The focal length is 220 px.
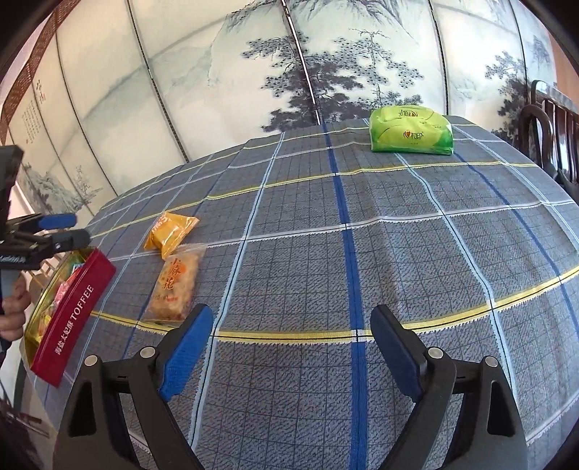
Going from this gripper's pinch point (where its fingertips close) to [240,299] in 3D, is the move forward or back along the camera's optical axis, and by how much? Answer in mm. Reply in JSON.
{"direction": "forward", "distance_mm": 48}

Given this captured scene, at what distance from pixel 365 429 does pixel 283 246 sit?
0.17 metres

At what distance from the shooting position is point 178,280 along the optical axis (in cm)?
18.9

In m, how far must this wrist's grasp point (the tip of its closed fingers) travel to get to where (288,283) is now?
0.05

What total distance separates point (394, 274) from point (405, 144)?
23.3 centimetres

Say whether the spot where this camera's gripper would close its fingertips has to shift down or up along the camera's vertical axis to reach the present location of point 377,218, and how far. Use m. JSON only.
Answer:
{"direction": "up", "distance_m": 0.063}

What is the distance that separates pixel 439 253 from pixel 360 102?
2.035 feet

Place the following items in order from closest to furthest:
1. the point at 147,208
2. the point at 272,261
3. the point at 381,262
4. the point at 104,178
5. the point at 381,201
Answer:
the point at 381,262 → the point at 272,261 → the point at 381,201 → the point at 147,208 → the point at 104,178

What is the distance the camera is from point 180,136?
2.204 ft

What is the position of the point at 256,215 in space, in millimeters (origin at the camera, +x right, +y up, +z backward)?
(-40, 36, -262)

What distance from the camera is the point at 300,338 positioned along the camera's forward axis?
0.460ft

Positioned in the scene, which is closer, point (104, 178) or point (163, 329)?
point (163, 329)

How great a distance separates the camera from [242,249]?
0.22m

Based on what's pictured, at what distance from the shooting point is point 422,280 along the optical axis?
145mm

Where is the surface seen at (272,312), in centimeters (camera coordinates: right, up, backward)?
(-1.4, -5.0, -16.2)

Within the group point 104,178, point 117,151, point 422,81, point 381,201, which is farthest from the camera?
point 104,178

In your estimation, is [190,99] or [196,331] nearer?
[196,331]

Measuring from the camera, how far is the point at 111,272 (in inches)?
10.38

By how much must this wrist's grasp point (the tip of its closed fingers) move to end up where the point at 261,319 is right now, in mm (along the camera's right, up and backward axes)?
(-23, -19, -30)

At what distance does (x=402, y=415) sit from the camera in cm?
8.5

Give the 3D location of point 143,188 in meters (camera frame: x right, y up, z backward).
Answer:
(-0.456, 0.176, -0.568)

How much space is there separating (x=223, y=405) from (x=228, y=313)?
7.6 cm

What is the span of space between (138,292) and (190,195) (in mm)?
218

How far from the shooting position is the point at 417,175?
0.24 meters

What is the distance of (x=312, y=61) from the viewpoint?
480 millimetres

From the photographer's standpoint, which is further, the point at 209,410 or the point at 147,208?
the point at 147,208

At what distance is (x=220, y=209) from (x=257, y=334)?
202 millimetres
